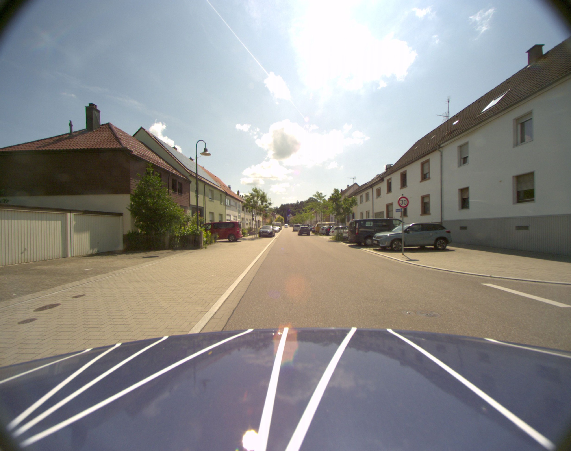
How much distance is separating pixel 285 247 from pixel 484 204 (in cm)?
1292

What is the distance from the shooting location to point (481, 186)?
41.1 feet

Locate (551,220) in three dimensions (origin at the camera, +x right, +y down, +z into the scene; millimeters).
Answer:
(12040, -331, 9110)

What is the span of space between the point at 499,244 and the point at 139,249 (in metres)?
21.5

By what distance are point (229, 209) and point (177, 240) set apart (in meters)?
21.4

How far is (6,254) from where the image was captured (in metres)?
7.68

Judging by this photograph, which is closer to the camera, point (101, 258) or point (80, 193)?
point (101, 258)

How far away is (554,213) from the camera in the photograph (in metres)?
9.08

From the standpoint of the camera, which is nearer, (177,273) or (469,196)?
(177,273)

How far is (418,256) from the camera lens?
33.3 feet

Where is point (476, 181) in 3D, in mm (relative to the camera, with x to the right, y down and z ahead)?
(12180, -2988, 12843)

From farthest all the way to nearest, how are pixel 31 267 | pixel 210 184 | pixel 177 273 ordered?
pixel 210 184, pixel 31 267, pixel 177 273

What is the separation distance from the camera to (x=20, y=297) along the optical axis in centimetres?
466

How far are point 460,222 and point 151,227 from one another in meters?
20.9

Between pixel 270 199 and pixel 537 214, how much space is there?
20539 millimetres

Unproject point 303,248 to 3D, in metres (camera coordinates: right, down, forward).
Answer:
(1.20, 1.47, 14.49)

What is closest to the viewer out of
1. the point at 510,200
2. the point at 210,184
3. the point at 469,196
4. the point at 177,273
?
the point at 177,273

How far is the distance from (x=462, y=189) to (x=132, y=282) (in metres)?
19.0

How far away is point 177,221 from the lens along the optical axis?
14.0 metres

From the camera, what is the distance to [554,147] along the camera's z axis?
9.04 m

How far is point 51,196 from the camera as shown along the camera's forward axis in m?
12.8

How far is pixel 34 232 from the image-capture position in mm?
8498

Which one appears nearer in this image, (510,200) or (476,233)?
(510,200)
